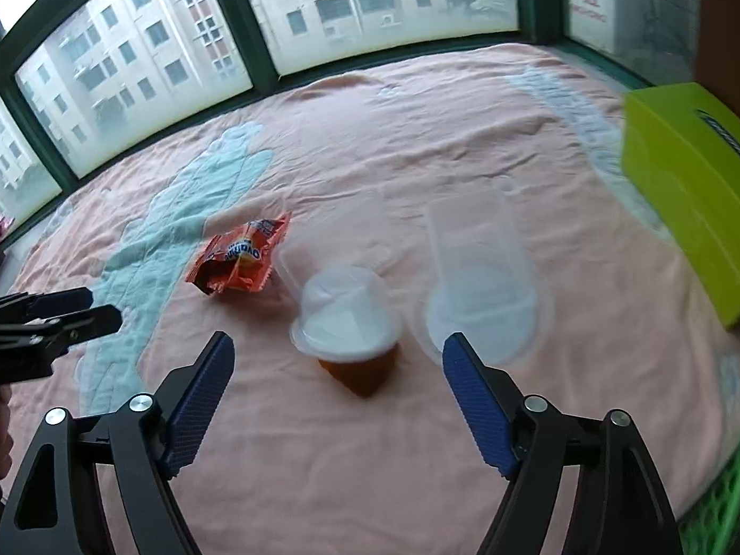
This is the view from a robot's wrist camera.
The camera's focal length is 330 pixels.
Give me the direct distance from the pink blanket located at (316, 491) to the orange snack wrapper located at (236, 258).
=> 16.6 centimetres
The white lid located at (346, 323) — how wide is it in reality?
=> 6.9 centimetres
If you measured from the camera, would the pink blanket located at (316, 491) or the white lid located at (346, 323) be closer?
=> the pink blanket
